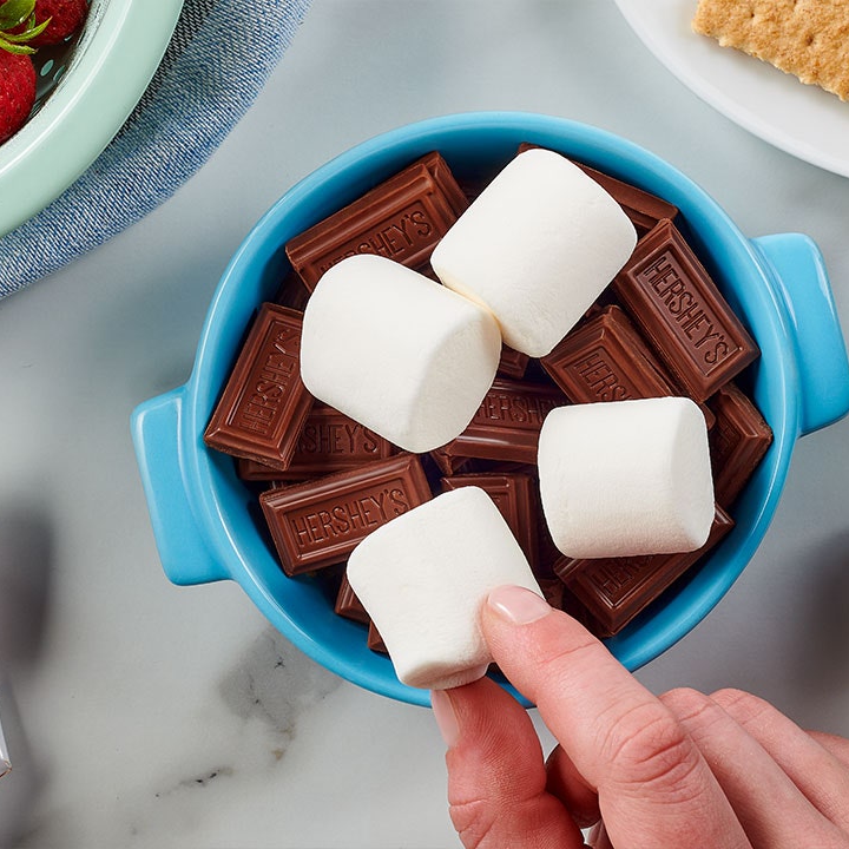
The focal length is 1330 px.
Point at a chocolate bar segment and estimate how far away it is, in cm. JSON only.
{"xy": [384, 221], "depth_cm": 24.2}
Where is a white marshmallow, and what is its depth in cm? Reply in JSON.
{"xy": [436, 585], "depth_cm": 22.1}
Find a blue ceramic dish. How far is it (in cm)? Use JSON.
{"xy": [482, 149], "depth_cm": 24.7}
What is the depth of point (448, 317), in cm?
22.3
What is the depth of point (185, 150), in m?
0.260
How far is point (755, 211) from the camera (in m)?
0.278
